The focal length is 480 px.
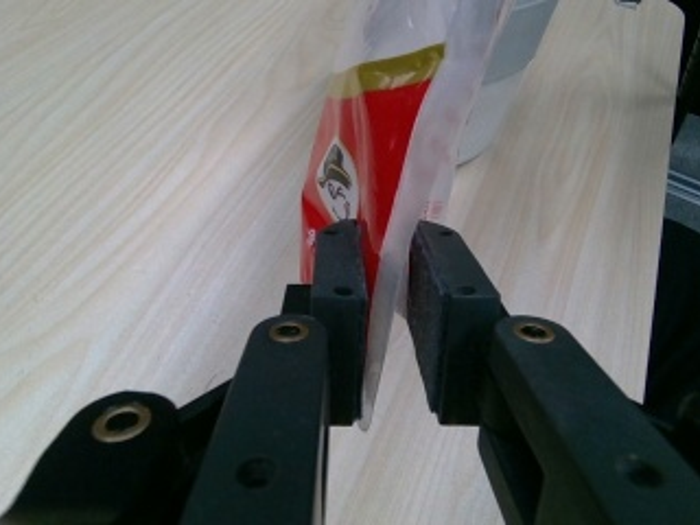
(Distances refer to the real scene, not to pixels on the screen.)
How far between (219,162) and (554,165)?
0.680 feet

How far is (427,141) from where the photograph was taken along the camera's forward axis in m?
0.096

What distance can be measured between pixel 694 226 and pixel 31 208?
1.351 m

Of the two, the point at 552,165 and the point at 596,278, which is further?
the point at 552,165

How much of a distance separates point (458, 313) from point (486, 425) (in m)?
0.020

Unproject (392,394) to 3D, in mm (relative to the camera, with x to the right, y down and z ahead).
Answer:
(19, 59, 211)

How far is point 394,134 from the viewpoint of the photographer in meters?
0.098

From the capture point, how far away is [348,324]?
0.082m

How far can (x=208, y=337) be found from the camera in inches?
8.52

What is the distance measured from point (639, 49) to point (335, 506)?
1.372ft

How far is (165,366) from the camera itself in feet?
0.680

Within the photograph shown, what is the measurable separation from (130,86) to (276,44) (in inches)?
4.16

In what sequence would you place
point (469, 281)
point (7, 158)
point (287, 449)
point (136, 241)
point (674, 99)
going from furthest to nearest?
point (674, 99) > point (7, 158) > point (136, 241) > point (469, 281) > point (287, 449)

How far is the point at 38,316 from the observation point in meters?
0.214

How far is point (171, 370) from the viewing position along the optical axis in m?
0.207

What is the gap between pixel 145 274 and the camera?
231 mm

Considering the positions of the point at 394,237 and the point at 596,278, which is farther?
the point at 596,278

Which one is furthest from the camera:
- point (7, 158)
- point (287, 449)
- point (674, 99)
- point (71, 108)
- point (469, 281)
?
point (674, 99)

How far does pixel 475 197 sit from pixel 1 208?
0.840 feet

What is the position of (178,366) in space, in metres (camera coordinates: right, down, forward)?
(-0.075, 0.046, 0.208)

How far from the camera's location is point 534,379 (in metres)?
0.064

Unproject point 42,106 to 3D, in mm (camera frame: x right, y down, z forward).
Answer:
(-185, -94, 285)

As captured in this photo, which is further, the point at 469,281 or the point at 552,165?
the point at 552,165
